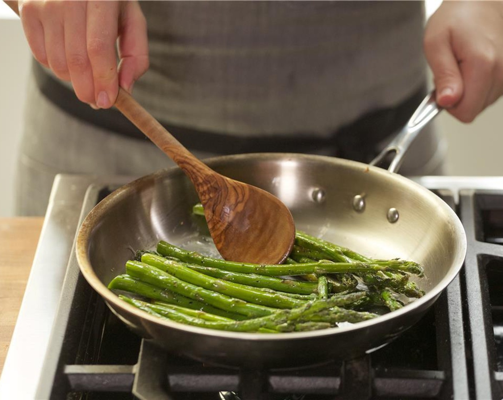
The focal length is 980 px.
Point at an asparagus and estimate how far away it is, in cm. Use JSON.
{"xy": [285, 269], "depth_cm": 68.0}
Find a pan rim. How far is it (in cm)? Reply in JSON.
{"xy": [259, 337], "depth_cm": 55.9}
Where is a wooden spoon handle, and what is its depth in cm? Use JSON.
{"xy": [160, 136], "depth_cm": 72.7}
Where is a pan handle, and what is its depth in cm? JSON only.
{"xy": [409, 132], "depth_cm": 77.1}
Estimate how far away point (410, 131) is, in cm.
77.3
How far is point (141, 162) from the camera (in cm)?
91.9
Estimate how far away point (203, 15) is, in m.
0.861
